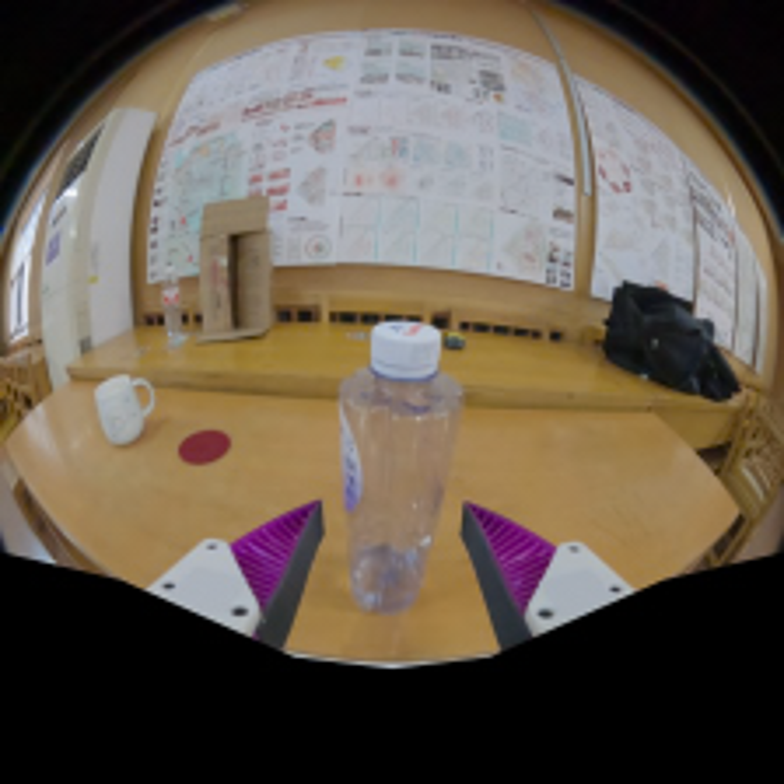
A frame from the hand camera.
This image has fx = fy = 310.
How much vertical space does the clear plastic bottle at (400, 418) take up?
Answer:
228 millimeters
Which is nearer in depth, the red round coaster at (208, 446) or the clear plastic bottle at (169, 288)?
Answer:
the red round coaster
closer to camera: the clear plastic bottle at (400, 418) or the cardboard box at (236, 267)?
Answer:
the clear plastic bottle
